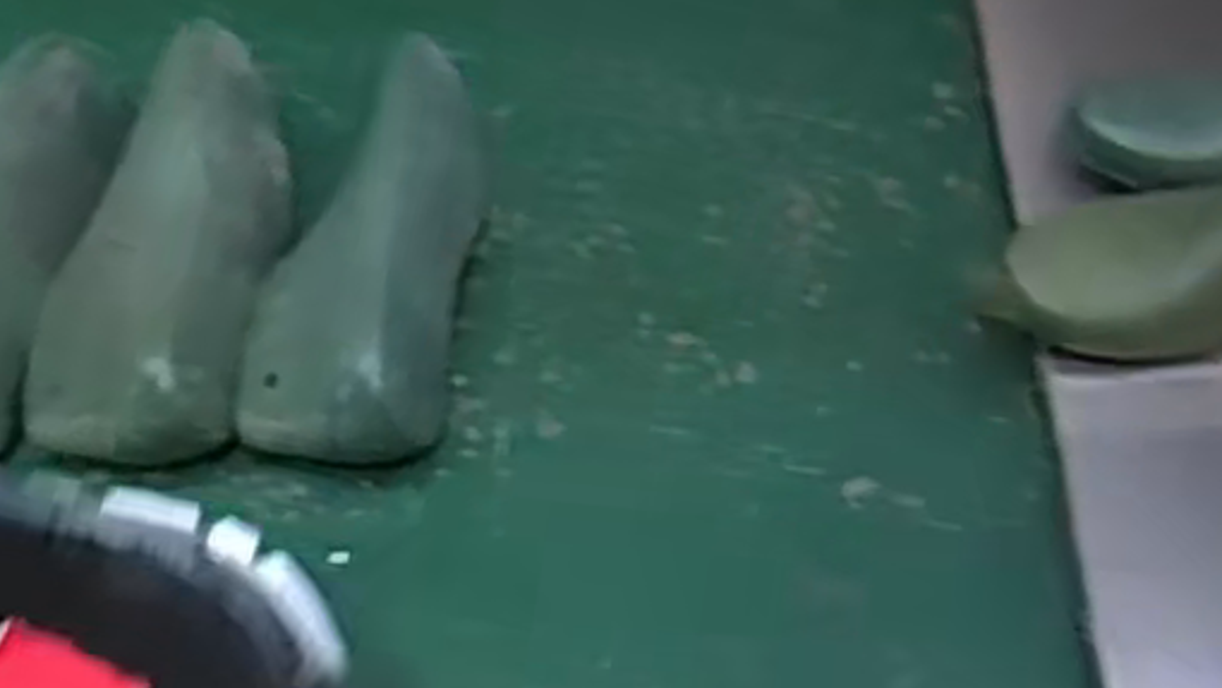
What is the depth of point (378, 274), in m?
0.69
